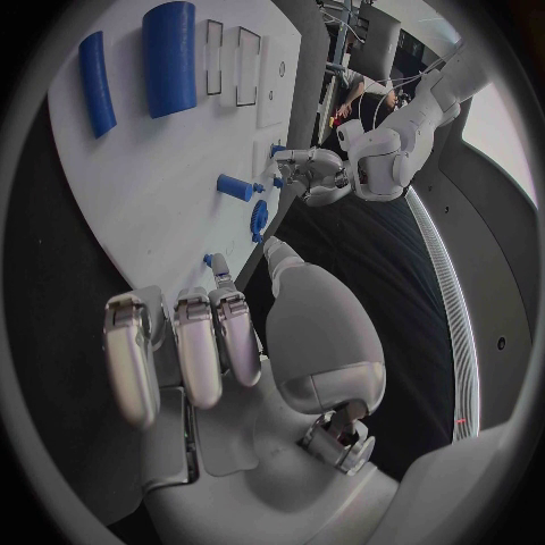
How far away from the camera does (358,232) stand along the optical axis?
1.171 meters

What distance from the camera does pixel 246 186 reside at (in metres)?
0.139

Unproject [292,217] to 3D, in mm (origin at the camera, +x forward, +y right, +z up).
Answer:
(1109, 182, 332)

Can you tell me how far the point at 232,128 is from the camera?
143 mm

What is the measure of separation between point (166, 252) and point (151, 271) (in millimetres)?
19

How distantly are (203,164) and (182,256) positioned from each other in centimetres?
7.4

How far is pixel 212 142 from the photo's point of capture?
12.5 cm

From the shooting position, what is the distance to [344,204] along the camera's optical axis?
1.362 meters

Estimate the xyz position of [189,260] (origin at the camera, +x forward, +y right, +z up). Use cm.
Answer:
(14.7, -8.3, 1.0)

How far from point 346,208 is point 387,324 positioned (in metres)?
0.960

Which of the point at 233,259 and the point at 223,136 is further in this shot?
the point at 233,259

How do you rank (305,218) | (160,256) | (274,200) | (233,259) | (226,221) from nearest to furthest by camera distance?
(160,256)
(226,221)
(233,259)
(274,200)
(305,218)

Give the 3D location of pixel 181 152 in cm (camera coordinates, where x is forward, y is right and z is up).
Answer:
(9.8, -7.1, 7.8)

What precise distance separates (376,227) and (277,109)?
4.954 feet

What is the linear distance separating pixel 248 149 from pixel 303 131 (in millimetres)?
376

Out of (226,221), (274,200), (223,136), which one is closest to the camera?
(223,136)

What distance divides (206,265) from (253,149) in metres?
0.155

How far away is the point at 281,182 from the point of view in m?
0.321

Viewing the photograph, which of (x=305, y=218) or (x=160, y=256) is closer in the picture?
(x=160, y=256)

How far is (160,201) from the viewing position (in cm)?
9.5

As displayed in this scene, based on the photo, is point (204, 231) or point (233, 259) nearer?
point (204, 231)

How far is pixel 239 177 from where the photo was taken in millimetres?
195

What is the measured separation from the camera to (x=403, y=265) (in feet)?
3.478
